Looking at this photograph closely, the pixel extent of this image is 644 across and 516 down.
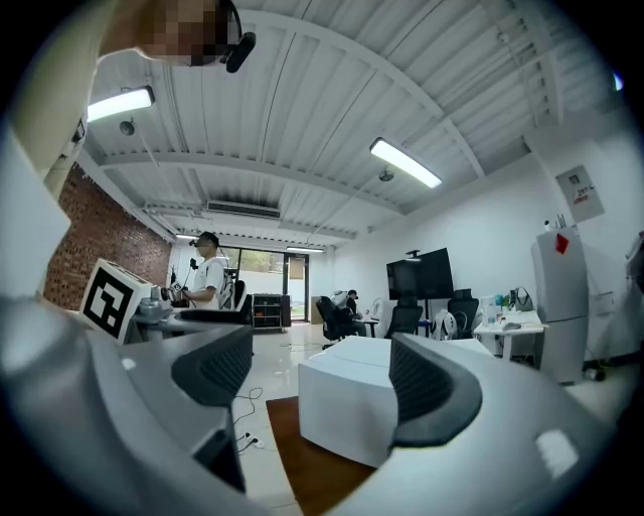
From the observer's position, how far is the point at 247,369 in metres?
0.067

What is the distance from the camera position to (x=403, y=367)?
62 mm

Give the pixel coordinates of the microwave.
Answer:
[346,404]

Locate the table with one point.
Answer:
[303, 454]

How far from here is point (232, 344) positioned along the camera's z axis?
0.200 ft

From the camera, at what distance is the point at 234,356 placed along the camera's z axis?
0.060m

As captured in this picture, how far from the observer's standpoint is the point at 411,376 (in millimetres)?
56
